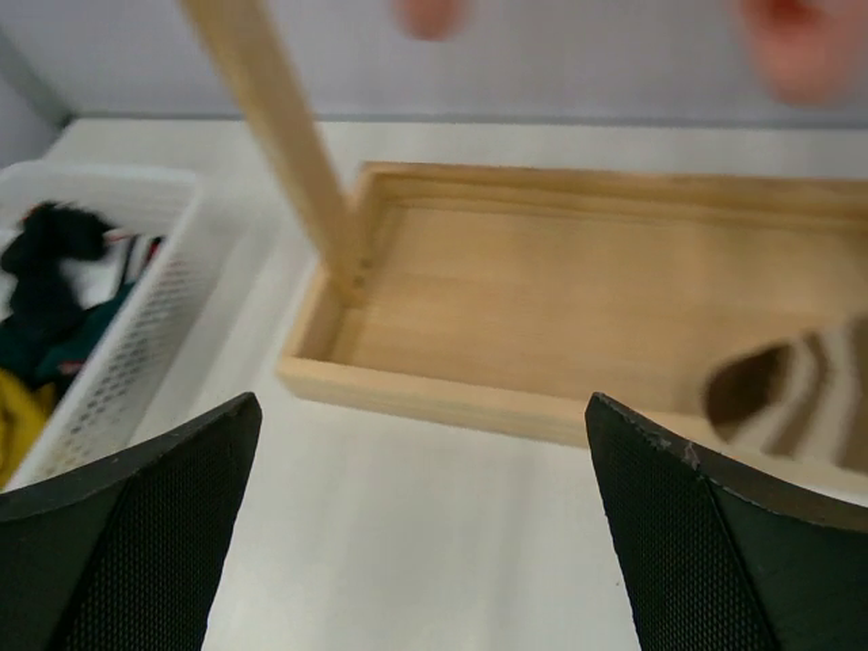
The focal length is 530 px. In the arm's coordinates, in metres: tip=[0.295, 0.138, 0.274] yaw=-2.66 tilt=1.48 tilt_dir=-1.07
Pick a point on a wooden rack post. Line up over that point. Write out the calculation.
Wooden rack post: pixel (239, 37)
Going straight down, the gripper lands at: (494, 573)
Offset right in the image ~ -0.102 m
Offset up in the image ~ 0.225 m
Image right, in the arm's axes = (cos(yaw), sin(yaw)) = (cos(-2.66), sin(-2.66)) = (-0.886, -0.463)
Image up, in the arm's axes = (-sin(yaw), cos(yaw)) = (0.463, -0.886)
Move = offset right * image right + offset up * image up = -0.102 * (-0.886, -0.463) + 0.225 * (0.463, -0.886) = (0.195, -0.152) m
New position = tip + move = (0.295, 0.138) + (0.195, -0.152) = (0.490, -0.014) m
Distance to move = sqrt(0.195**2 + (-0.152)**2) = 0.247 m
Lined up to begin with (within 0.02 m)? 0.247 >= 0.02, so no
